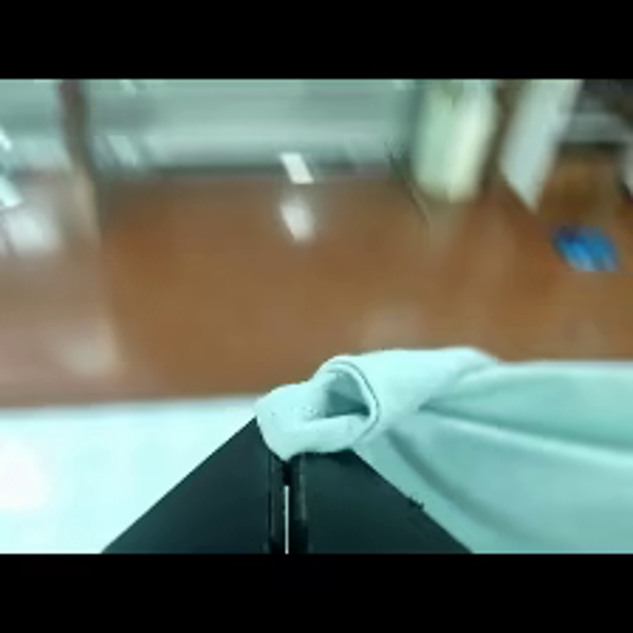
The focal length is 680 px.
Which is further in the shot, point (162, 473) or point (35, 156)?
point (35, 156)

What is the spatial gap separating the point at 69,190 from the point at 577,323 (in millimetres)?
938

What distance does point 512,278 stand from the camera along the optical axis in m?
1.15

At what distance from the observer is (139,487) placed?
793mm

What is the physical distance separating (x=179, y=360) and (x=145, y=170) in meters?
0.57

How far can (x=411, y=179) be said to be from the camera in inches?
54.90

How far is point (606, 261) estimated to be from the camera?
119.6 cm

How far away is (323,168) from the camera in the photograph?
1.42 meters

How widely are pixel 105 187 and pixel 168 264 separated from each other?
0.29 m

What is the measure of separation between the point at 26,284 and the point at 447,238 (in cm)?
72.4

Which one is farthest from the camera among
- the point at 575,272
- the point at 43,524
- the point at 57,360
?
the point at 575,272

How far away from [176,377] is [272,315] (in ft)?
0.63

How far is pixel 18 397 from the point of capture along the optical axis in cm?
89.1

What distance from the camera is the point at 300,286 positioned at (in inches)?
43.34

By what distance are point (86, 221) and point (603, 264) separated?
91.8 centimetres

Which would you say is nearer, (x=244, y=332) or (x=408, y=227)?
(x=244, y=332)

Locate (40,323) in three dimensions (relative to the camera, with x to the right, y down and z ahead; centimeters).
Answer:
(-37.6, -0.6, 100.4)

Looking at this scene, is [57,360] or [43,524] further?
[57,360]

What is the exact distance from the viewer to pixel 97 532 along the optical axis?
29.32 inches

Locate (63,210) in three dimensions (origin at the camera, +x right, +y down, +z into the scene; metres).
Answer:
(-0.423, -0.214, 1.241)

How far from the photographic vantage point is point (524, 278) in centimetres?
114.6

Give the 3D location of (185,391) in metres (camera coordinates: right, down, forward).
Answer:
(-0.148, 0.086, 0.913)

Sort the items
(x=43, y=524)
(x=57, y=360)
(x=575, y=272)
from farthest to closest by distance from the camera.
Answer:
1. (x=575, y=272)
2. (x=57, y=360)
3. (x=43, y=524)
